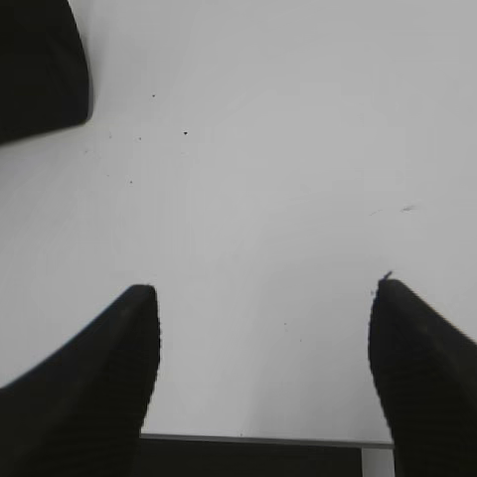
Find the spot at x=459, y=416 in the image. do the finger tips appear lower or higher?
The finger tips are higher in the image.
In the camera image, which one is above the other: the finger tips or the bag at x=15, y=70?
The bag at x=15, y=70 appears above the finger tips in the camera image.
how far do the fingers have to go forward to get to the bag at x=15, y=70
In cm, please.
Around 37.6 cm forward.
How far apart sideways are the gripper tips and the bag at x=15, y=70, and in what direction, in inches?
Probably 8.8 in left.
